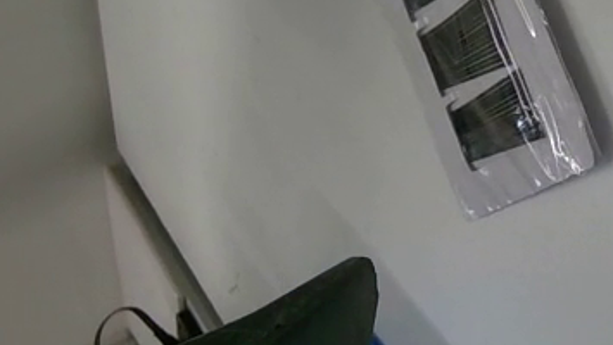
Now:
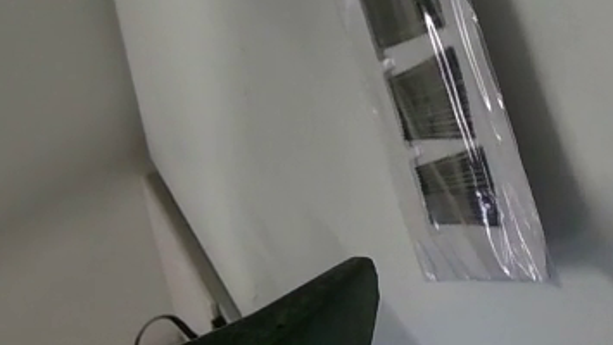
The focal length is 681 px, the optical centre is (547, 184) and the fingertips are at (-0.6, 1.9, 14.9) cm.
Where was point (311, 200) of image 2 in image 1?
[316, 181]
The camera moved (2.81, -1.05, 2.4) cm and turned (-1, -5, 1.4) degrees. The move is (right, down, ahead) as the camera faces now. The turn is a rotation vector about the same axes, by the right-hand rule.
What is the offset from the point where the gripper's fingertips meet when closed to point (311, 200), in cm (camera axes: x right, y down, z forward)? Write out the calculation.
Same point in image 1: (316, 181)
Lens distortion: small
Without the rotation = (316, 181) rotated by (1, 5, -1.4) degrees = (380, 174)
Disparity in x = 380 - 311 = 69 px
Pixels from centre = 380 - 547 = -167 px
Depth = (focal length * move right - pixels from centre * move ahead) / disparity = (681 * 2.81 - (-167) * 2.4) / 69 = (1913.61 - (-400.8)) / 69 = 2314.41 / 69 = 33.5 cm
Right of the camera = (x - centre x) * depth / focal length = (311 - 547) * 33.5 / 681 = -11.6 cm
Down from the camera = (y - centre y) * depth / focal length = (200 - 184) * 33.5 / 681 = 0.8 cm
Offset = (right, down, depth) - fingertips = (-11.6, 0.8, 33.5) - (-0.6, 1.9, 14.9) = (-11.0, -1.1, 18.6) cm
Would closing now pinch that exact spot? no
